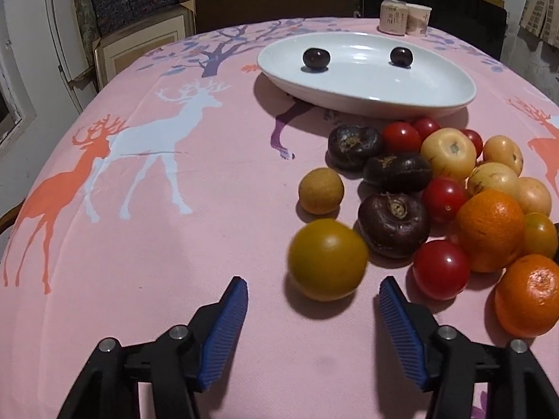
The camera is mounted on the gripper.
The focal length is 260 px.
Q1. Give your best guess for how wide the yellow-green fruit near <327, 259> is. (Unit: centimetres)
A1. It's about 3.5 centimetres across.

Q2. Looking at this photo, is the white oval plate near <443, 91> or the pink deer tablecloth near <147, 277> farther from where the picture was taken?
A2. The white oval plate is more distant.

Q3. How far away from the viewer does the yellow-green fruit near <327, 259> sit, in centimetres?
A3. 10.4 centimetres, roughly.

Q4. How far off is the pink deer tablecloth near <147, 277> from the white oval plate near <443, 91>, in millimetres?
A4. Around 345 millimetres, point to point.

